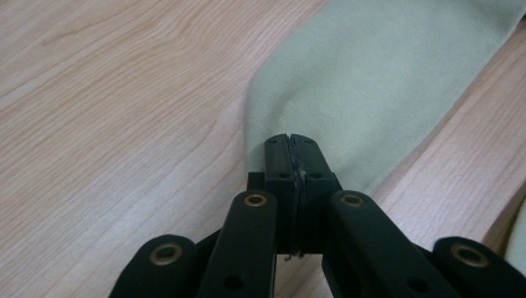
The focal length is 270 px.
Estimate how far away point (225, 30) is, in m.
0.137
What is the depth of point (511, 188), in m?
0.109
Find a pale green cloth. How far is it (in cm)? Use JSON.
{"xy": [364, 78], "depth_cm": 10.8}
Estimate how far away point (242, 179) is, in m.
0.112
